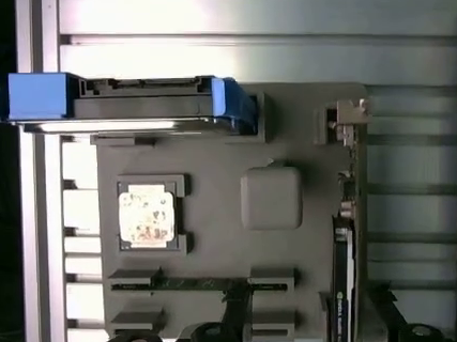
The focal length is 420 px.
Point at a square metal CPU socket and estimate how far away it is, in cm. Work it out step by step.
Position in the image: (150, 212)
Edges: (152, 176), (153, 252)
Size in pixels = √((153 - 152)² + (252 - 176)²) = 76 px
Physical size ≈ 6.0 cm
Depth = focal length · physical size / size in pixels = 420 · 6.0 / 76 = 33.2 cm
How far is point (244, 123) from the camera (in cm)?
25.8
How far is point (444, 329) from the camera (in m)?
0.35
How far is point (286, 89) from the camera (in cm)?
33.7
